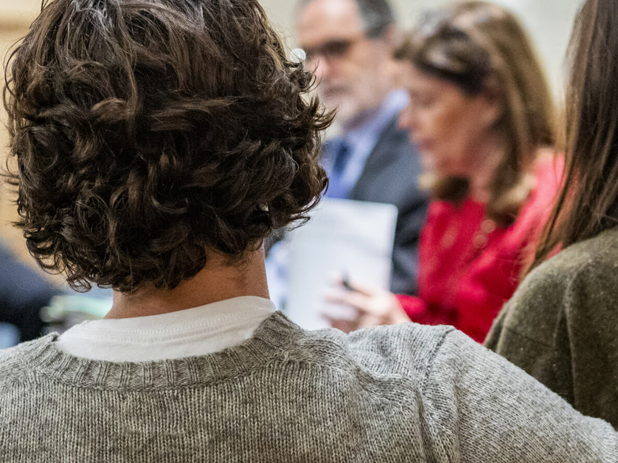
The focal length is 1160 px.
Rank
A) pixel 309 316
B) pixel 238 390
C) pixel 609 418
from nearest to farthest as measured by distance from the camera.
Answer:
pixel 238 390 < pixel 609 418 < pixel 309 316

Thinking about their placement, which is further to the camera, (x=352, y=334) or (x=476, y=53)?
(x=476, y=53)

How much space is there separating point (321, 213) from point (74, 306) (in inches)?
38.4

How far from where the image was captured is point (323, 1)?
11.9ft

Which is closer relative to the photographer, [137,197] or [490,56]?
[137,197]

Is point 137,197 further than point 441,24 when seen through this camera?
No

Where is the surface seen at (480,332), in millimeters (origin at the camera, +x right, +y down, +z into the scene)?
(321, 190, 2154)

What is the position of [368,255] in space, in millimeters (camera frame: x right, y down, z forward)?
(106, 43, 2057)

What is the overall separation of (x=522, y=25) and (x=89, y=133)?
5.39 feet

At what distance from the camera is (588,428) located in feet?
2.88

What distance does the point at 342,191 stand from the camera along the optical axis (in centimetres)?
333

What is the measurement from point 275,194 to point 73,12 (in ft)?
0.67

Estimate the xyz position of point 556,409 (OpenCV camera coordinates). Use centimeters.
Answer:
(19, 14, 87)

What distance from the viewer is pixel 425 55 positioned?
7.96 feet

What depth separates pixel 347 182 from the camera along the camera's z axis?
11.0 ft

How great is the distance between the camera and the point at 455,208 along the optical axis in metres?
2.40

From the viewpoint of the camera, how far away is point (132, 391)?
879mm

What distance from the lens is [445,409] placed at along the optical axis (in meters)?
0.85

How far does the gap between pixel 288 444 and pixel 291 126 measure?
0.83 ft

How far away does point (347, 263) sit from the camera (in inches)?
81.8

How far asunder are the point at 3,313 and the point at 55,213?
288cm

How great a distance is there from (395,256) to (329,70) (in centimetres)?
91

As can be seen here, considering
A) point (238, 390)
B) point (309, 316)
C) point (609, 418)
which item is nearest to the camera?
point (238, 390)
